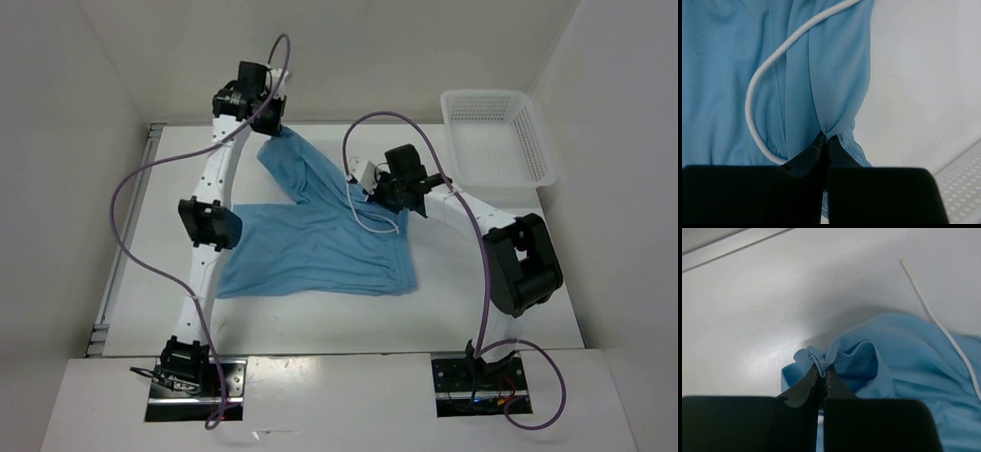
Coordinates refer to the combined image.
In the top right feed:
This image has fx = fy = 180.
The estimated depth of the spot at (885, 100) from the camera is 10 inches.
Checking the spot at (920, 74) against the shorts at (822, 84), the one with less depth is the shorts at (822, 84).
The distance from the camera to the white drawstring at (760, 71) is 7 inches.
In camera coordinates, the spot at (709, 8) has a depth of 7 inches.
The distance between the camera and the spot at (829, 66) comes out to 6 inches.
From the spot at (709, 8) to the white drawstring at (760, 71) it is 3 inches.
